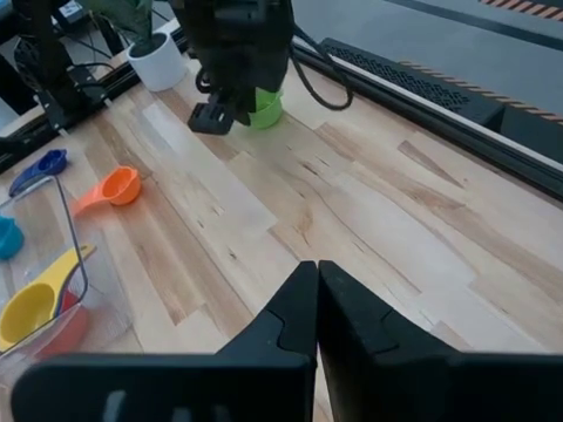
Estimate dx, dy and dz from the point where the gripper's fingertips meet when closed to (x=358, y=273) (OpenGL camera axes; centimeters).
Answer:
(7.4, -5.0, -31.2)

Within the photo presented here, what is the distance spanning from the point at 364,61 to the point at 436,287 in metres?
0.852

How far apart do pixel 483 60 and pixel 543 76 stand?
0.306 metres

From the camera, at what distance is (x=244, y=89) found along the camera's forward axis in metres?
0.511

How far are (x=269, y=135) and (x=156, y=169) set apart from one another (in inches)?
7.69

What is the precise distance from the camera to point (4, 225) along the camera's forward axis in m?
0.593

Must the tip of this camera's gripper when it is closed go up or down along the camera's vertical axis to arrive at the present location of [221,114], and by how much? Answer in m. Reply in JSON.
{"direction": "up", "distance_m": 0.142}

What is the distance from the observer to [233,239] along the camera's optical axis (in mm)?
497

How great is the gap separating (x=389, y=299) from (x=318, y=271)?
0.323 meters

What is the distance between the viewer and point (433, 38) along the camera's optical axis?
7.354 feet

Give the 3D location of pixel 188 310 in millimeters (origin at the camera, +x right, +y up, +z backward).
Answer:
(-111, -118, -453)

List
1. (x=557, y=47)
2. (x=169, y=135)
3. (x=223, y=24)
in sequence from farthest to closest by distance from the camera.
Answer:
(x=557, y=47), (x=169, y=135), (x=223, y=24)

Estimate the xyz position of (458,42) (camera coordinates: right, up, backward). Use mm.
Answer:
(996, 950, -2154)

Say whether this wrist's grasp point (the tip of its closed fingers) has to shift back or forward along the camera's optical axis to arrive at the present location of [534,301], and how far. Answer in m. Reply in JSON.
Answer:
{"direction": "forward", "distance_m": 0.245}

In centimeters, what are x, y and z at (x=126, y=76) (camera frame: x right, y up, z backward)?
(-33.7, 29.1, -82.3)

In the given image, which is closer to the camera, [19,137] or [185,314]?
[185,314]

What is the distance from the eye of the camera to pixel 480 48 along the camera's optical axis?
2069 mm

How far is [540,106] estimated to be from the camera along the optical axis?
1724 millimetres

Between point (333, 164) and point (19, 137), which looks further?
point (19, 137)

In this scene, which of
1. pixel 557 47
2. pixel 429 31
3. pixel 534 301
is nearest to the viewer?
pixel 534 301

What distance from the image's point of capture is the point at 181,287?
0.475 meters

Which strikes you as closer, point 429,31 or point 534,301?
point 534,301

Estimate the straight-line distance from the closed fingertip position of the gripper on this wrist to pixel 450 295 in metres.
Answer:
0.319

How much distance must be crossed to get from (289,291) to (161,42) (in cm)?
79.0

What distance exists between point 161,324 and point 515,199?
0.428m

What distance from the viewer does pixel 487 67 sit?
6.459ft

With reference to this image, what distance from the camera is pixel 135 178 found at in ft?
1.914
